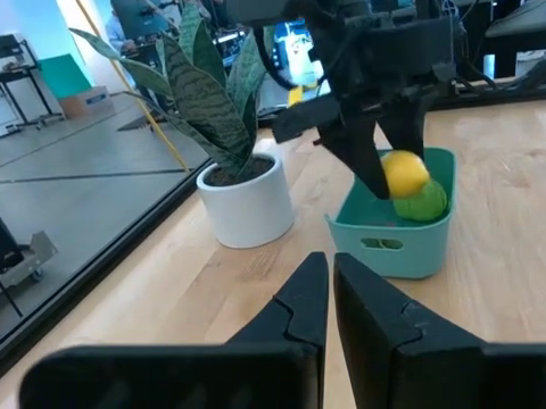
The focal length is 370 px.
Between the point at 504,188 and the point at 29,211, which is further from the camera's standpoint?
the point at 29,211

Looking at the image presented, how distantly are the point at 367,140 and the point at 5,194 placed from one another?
4.09m

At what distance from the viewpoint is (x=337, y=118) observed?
27.1 cm

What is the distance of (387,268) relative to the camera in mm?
300

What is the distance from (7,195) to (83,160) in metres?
0.74

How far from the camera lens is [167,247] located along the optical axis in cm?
44.5

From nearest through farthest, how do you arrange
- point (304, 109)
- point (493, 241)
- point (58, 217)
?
point (304, 109)
point (493, 241)
point (58, 217)

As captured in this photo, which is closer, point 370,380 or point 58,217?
point 370,380

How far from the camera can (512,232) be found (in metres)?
0.32

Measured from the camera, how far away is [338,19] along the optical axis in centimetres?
28.3

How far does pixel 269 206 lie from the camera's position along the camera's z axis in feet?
1.27

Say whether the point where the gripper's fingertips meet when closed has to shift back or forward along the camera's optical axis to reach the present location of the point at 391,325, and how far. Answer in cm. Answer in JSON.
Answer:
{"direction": "back", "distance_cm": 4.5}

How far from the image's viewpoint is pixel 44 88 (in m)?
5.30

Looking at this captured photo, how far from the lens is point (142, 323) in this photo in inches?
13.27

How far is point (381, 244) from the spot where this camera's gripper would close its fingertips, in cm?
20.0

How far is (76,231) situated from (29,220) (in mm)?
609

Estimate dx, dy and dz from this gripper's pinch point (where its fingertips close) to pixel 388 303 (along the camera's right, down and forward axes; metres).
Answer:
(0.005, 0.000, -0.037)

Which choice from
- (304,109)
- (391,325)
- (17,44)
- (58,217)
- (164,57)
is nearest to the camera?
(391,325)

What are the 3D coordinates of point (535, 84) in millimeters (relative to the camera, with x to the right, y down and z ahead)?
(445, -204, 591)

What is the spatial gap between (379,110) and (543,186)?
22.2 centimetres

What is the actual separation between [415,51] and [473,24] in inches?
33.16

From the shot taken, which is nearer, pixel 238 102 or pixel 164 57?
pixel 164 57

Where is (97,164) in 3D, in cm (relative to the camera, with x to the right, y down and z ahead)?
(-173.5, -40.0, 377.1)

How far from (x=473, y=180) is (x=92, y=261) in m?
0.45

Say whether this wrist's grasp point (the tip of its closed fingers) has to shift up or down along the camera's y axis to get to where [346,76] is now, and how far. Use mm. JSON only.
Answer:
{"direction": "up", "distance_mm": 122}

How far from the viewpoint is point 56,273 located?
81.88 inches

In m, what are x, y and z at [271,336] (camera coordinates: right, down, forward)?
(0.000, 0.022, 0.060)
